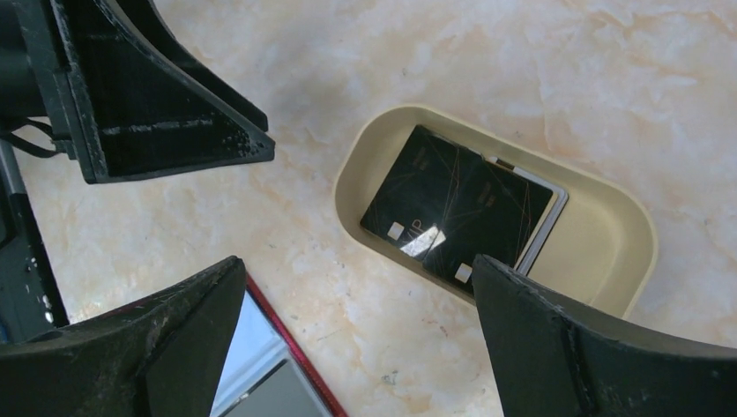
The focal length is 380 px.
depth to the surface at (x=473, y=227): 26cm
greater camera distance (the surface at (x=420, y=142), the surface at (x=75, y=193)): the surface at (x=75, y=193)
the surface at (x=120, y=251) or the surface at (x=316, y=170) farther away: the surface at (x=120, y=251)
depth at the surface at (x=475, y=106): 28cm
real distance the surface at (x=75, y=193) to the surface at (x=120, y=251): 9cm
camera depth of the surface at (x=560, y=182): 25cm
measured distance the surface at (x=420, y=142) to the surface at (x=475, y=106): 5cm
